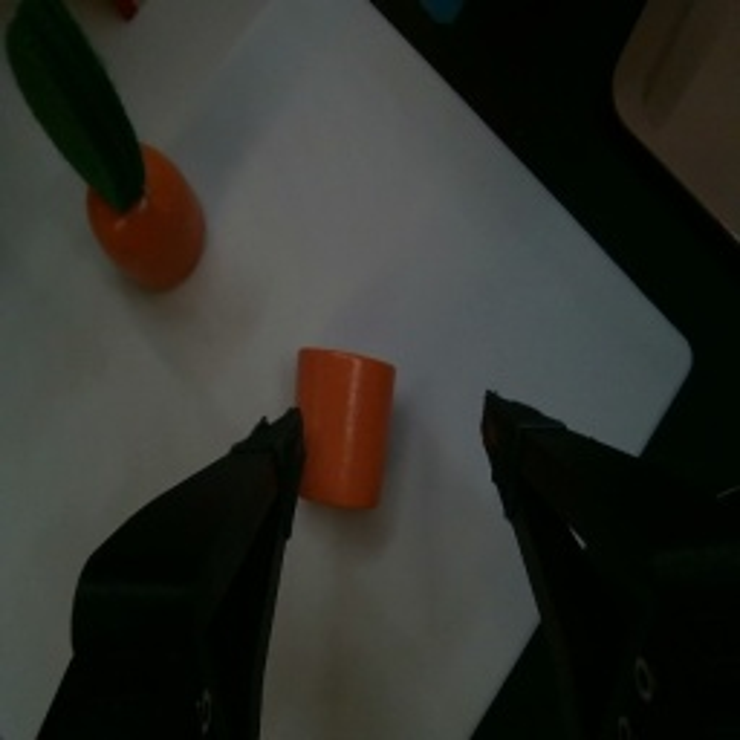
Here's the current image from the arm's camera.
### Estimate how far from the lens the spot at x=463, y=594 is. [m] Just the number.
0.197

### Roughly how far is the white mat at x=550, y=290 from the spot at x=463, y=594 in the actual scene, in m? Just the number.
0.110

### Looking at this photo, what's the depth of the spot at x=403, y=611, in m? Just the number.
0.197

### At what distance from the camera does the spot at x=50, y=400 appear, in m? Just the number.
0.214

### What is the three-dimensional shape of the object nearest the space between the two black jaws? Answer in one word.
Cylinder

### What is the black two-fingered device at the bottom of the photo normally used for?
It is used for grasping and picking up objects.

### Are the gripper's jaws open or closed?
The gripper's jaws are open.

